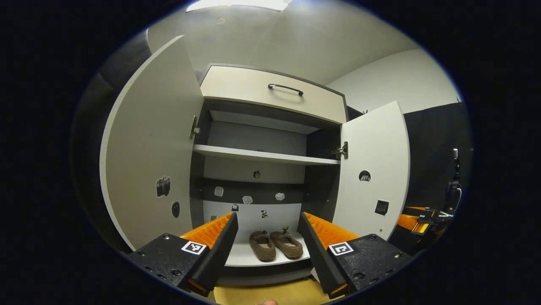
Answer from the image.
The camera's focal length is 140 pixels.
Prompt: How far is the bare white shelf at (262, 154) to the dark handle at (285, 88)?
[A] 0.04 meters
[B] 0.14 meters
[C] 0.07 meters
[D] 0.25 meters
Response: D

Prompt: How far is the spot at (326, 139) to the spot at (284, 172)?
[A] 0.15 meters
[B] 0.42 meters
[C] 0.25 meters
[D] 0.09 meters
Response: C

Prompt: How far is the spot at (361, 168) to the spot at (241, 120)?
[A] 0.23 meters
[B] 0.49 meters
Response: B

